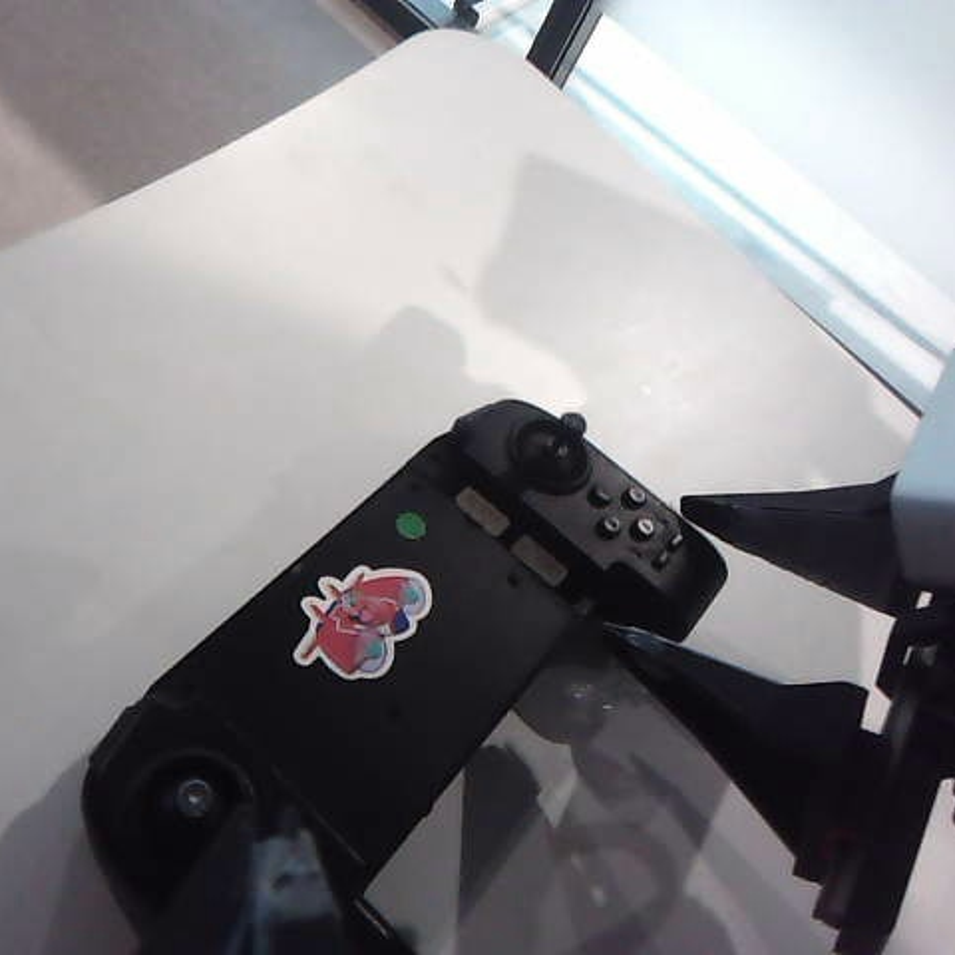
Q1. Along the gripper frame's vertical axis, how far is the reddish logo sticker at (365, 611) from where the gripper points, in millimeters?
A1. down: 96

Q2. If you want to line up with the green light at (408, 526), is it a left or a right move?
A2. right

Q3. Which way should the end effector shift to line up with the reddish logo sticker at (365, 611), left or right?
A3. right

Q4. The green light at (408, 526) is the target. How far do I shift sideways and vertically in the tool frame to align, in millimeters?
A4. right: 28 / down: 83

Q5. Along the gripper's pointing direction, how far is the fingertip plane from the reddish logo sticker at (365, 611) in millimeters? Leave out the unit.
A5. 165

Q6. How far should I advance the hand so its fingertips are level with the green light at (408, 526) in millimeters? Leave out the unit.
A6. 196

